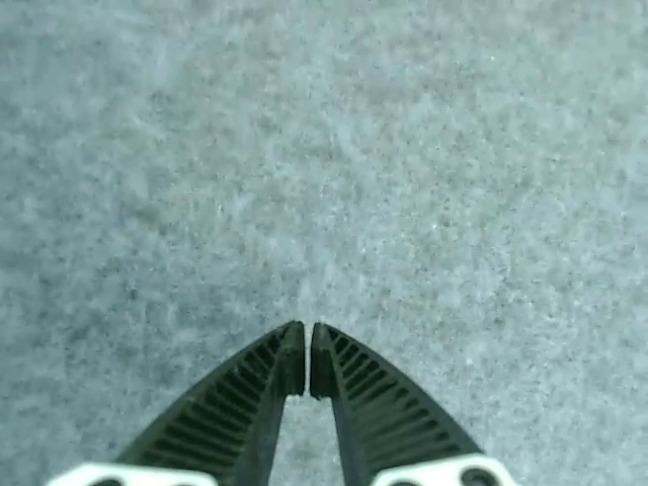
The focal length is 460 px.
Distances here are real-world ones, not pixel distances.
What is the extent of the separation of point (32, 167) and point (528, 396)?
0.180 metres

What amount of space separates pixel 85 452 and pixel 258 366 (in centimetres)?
6.4

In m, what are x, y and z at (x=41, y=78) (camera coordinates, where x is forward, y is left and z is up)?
(0.154, 0.100, 0.056)

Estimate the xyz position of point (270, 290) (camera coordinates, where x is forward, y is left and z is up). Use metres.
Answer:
(0.150, 0.021, -0.015)

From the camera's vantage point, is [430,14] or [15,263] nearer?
[15,263]

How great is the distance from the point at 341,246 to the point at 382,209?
21 mm

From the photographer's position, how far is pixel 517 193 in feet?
0.576

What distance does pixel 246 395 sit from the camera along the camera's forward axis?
0.097 meters

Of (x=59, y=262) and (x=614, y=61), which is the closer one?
(x=59, y=262)

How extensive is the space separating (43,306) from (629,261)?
20.6cm

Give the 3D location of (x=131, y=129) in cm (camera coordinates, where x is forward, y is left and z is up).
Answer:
(15.5, 6.9, 3.9)

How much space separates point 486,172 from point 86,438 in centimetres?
16.0

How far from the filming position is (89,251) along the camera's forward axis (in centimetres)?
14.3

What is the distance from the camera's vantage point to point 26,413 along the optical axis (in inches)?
5.10

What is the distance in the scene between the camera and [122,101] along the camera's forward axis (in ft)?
0.515

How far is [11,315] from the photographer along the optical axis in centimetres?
13.6

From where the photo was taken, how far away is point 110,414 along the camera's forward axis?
133 millimetres

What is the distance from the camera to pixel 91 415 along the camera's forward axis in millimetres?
132

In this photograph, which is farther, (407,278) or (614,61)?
(614,61)

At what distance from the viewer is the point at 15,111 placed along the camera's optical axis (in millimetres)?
150
